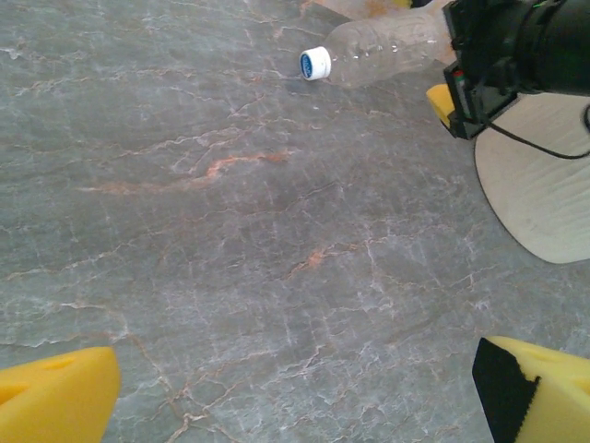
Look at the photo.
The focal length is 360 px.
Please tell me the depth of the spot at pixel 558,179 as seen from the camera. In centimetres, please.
Approx. 38.7 centimetres.

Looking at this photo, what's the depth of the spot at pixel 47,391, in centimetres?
Approx. 7.1 centimetres.

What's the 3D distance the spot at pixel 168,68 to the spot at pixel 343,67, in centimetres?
Approx. 17.9 centimetres.

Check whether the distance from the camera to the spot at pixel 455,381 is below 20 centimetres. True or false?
False.

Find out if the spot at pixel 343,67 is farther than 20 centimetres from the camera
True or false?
True.

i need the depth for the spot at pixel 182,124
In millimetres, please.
Approx. 302 millimetres.

